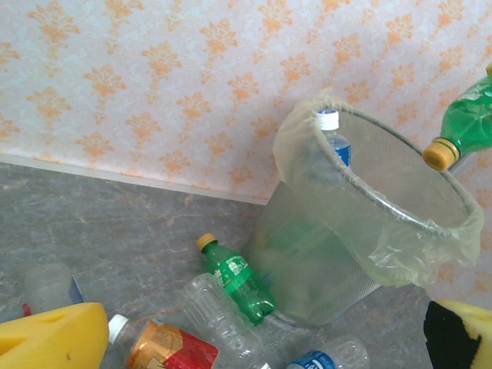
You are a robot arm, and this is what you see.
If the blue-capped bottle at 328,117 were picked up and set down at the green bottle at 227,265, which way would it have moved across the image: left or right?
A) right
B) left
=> B) left
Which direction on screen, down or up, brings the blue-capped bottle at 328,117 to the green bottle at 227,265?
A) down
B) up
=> A) down
